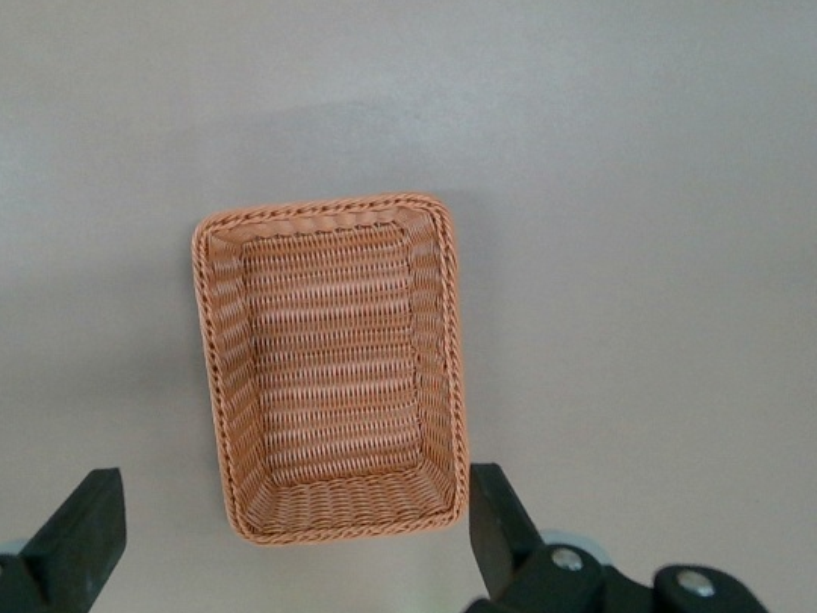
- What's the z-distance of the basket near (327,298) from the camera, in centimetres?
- 59.9 centimetres
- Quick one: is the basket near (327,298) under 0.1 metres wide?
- nope
